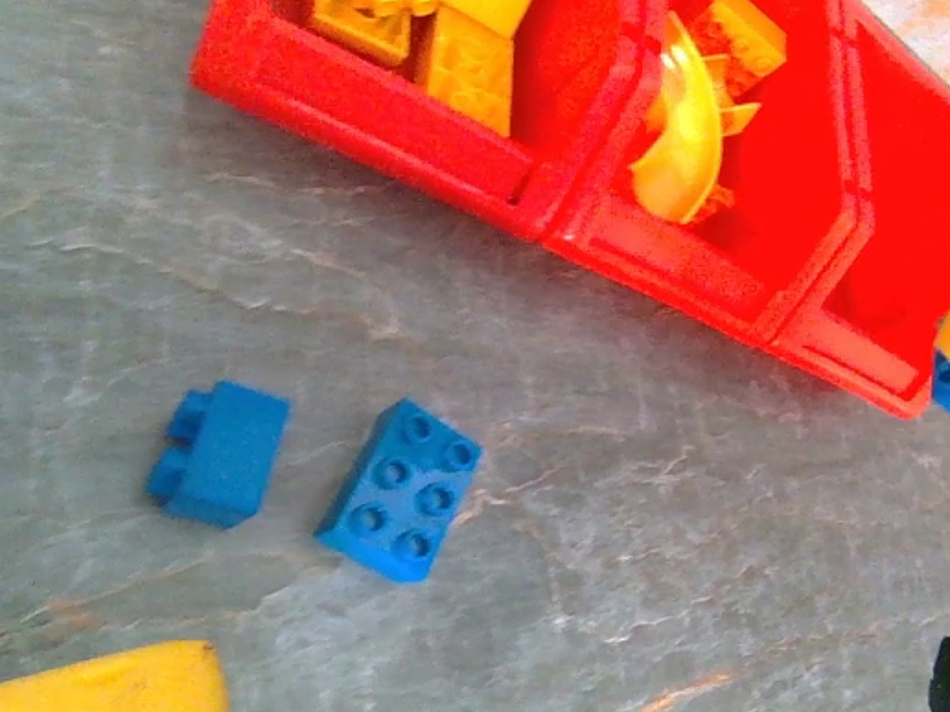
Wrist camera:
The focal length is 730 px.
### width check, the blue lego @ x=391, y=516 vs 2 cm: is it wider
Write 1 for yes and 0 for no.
1

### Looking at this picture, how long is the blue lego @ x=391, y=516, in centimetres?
4.9 cm

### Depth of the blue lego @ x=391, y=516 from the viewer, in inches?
8.4 in

